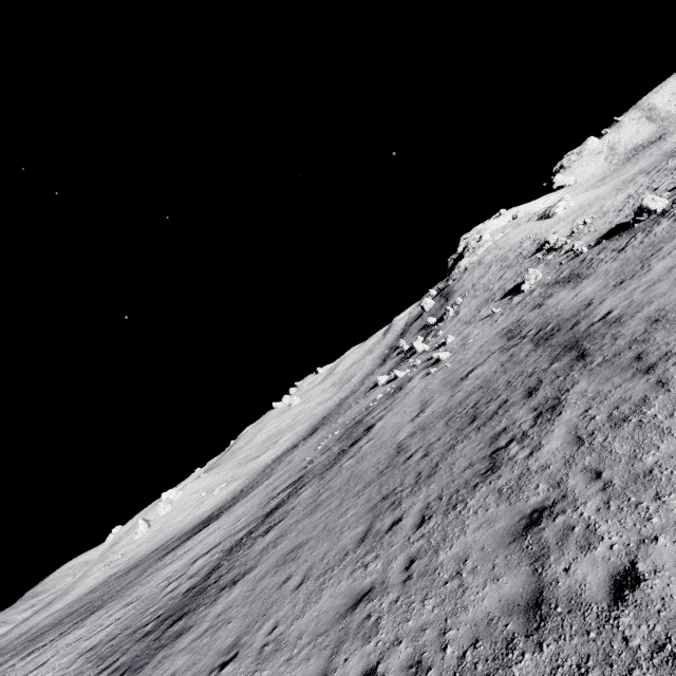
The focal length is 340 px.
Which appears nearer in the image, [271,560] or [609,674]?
[609,674]

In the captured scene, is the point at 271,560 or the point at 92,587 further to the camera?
the point at 92,587

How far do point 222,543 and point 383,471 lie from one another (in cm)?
1330

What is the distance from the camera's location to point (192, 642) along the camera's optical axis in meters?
10.7

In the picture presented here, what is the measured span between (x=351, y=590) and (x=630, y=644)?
563cm

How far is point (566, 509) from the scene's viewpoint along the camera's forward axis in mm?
5879

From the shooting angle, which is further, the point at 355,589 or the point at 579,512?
the point at 355,589

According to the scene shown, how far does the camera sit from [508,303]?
33.8 m

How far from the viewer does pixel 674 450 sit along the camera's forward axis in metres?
5.55

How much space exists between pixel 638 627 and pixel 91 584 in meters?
63.0

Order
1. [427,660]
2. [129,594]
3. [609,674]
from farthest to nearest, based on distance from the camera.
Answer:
[129,594] → [427,660] → [609,674]

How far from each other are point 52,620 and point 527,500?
54.1 m

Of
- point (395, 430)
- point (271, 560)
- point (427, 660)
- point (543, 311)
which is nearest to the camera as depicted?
point (427, 660)

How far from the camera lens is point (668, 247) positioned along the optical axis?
53.0 feet

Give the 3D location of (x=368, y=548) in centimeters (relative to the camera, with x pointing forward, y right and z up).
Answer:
(902, 80, -562)

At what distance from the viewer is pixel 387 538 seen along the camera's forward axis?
888cm

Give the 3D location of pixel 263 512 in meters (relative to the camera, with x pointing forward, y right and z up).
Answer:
(21.14, -4.66, -10.93)

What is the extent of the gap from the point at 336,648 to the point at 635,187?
56724mm

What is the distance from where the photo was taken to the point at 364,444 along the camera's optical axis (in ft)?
66.7

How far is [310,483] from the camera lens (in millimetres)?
20312

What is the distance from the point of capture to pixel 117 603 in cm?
2328

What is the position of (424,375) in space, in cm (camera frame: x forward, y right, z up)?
(2903, 739, -322)

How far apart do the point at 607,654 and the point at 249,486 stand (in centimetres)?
4415
